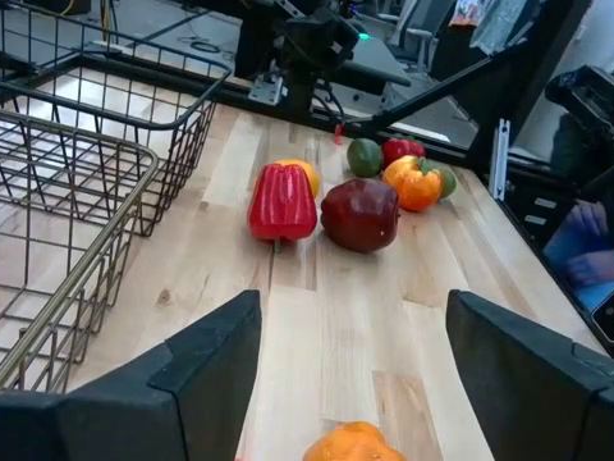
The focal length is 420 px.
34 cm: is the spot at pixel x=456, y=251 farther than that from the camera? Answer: Yes
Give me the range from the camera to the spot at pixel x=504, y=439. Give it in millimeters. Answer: Close to 79 mm.
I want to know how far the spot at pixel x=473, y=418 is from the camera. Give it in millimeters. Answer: Depth: 308 mm.
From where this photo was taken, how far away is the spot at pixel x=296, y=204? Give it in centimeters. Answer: Close to 40.2 cm.
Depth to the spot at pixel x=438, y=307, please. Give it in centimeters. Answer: Its depth is about 40.3 cm.
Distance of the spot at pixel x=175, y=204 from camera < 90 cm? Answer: Yes
